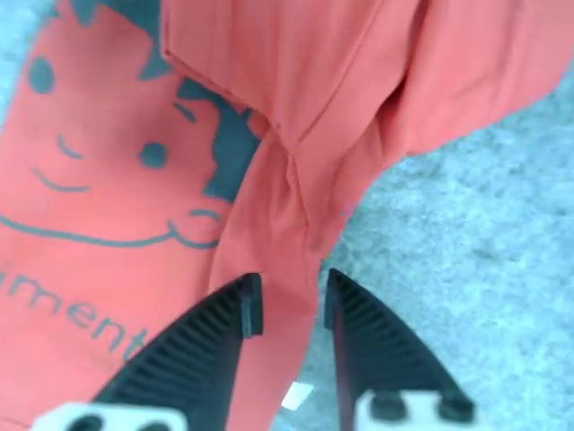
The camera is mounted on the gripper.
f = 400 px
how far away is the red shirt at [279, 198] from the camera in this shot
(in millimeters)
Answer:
It's 145 mm away.
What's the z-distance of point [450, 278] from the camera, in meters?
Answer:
Around 0.170 m.
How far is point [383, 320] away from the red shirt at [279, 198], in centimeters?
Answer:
I'd say 5.9 cm.
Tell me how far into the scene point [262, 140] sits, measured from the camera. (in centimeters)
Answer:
Maybe 14.2 cm.
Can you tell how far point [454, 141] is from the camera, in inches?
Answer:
Around 5.8 in.
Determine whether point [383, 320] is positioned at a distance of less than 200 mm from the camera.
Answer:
yes
